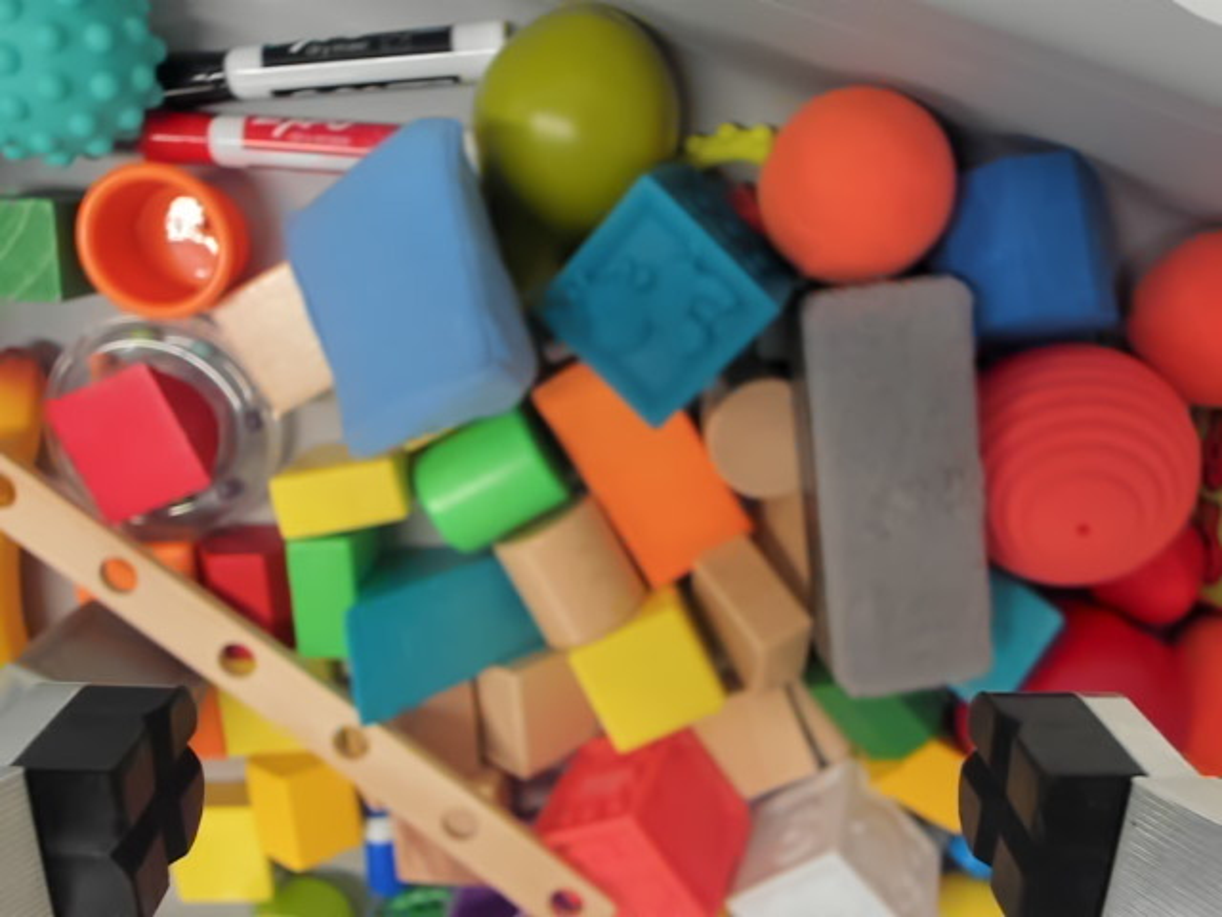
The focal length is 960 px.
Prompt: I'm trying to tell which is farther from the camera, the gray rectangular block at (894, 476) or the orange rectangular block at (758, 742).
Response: Looks like the orange rectangular block.

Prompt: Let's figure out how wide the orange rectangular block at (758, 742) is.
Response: About 3.7 centimetres.

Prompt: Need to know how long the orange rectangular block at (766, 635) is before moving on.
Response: Approximately 5.7 centimetres.

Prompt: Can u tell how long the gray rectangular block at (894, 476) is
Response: Around 13.0 centimetres, longest side.

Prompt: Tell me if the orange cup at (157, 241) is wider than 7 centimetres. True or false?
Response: false

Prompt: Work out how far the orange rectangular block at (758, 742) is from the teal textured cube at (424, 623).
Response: It comes to 14.0 centimetres.

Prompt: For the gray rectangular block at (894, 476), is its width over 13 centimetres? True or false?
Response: false

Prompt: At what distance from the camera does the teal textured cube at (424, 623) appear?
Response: Around 35.4 centimetres.

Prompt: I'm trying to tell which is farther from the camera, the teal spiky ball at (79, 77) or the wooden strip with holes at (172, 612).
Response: The more distant is the wooden strip with holes.

